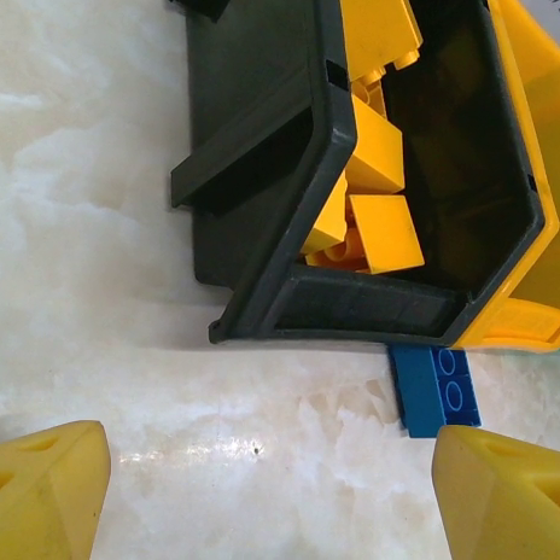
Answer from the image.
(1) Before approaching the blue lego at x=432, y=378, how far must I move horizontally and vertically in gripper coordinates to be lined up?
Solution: 71mm to the right, 60mm down
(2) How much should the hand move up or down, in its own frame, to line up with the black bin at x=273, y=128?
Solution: 52mm up
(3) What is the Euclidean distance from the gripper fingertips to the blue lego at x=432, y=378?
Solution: 134mm
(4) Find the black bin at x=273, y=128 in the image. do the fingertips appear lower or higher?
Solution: lower
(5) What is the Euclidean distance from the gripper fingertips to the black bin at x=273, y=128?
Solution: 78mm
